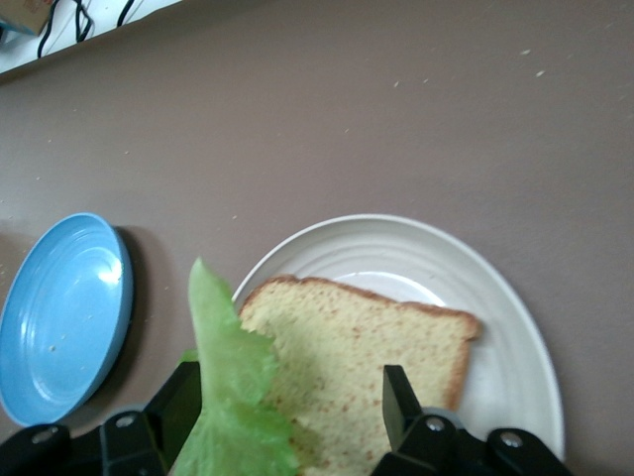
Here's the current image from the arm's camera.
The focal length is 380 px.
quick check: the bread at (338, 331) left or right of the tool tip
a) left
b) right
b
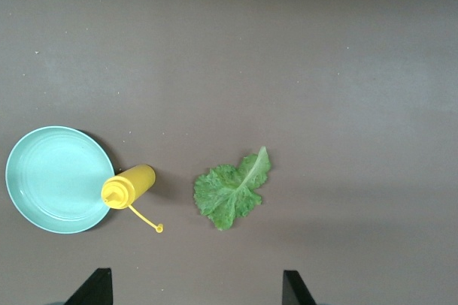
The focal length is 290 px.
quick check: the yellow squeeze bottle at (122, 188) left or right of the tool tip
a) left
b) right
a
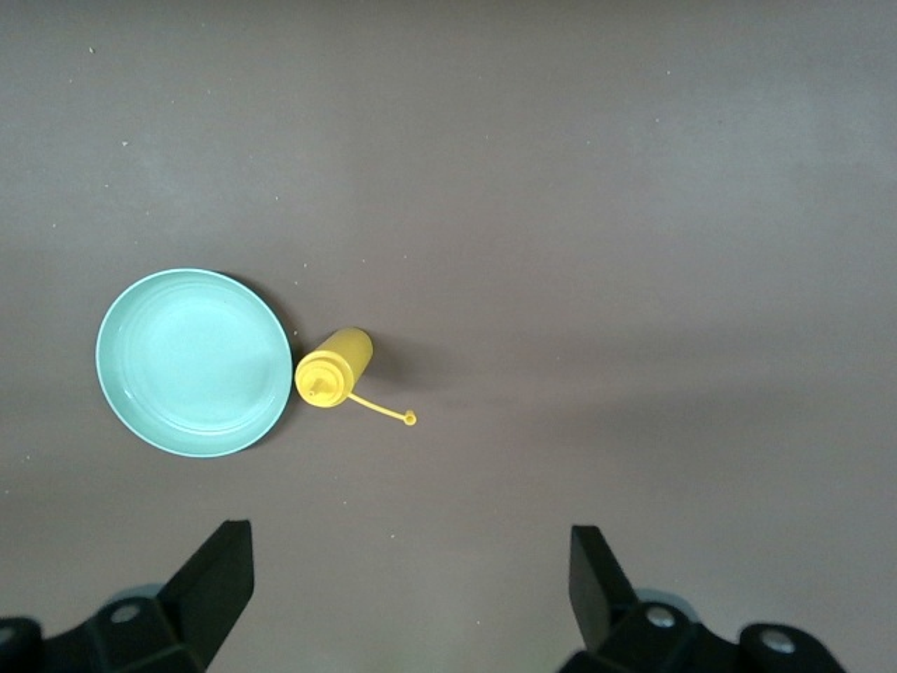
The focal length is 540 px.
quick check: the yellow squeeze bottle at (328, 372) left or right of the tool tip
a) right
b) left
b
